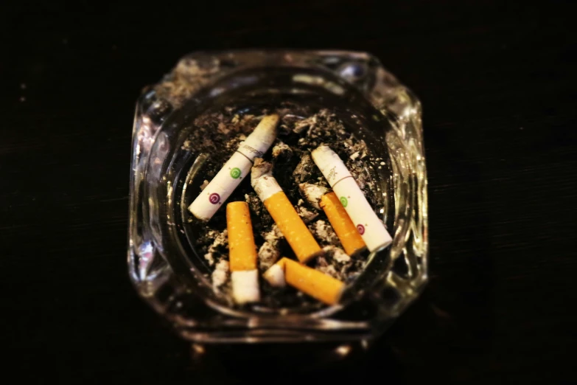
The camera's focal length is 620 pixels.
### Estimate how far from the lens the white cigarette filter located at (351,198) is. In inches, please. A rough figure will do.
8

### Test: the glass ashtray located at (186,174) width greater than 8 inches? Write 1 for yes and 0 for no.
0

